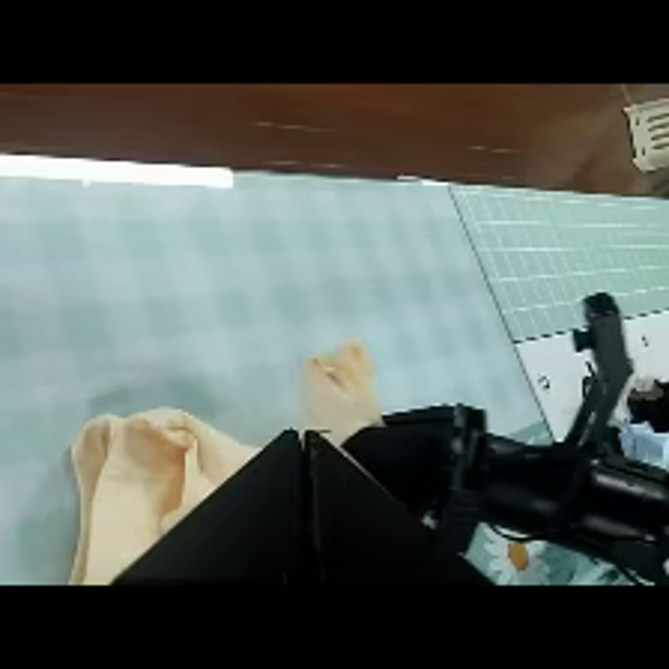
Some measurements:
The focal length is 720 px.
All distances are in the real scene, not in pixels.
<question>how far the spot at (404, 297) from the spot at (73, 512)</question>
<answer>47.9 cm.</answer>
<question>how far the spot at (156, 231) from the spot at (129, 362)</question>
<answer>13.6 cm.</answer>
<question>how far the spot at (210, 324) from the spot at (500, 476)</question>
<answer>29.9 cm.</answer>
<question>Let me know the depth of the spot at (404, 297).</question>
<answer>86.4 cm.</answer>
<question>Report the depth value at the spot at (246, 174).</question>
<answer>76.4 cm.</answer>
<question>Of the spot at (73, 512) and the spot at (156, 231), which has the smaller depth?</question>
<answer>The spot at (73, 512).</answer>
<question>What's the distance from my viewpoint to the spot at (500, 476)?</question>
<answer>50.1 cm.</answer>
